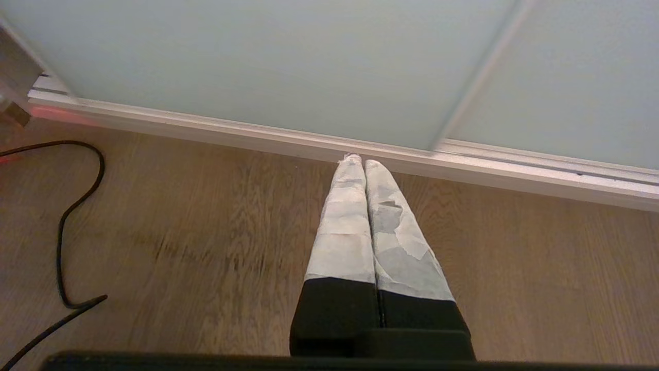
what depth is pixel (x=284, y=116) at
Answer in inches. About 27.5 inches.
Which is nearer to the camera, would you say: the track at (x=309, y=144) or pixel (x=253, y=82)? Pixel (x=253, y=82) sits closer.
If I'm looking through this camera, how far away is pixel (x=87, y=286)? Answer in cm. Estimated at 63.6 centimetres.
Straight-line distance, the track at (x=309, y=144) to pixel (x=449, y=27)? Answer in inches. Around 14.5 inches, point to point.
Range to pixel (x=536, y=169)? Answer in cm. It's about 71.0 centimetres away.
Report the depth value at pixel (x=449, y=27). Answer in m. The depth is 0.476 metres.
